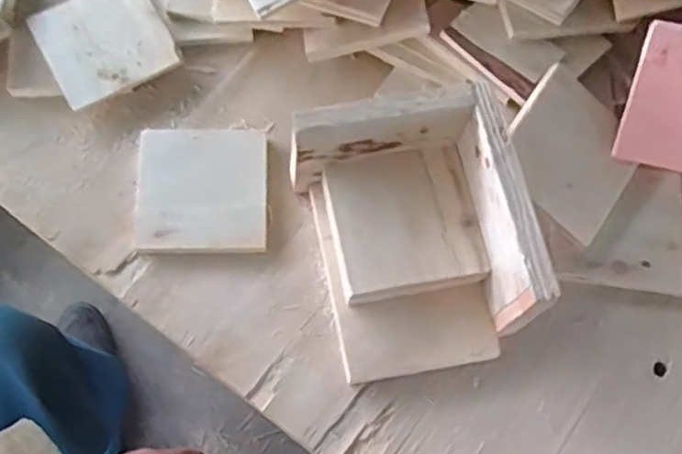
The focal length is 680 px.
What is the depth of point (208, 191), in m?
0.494
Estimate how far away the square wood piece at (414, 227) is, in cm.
45.9
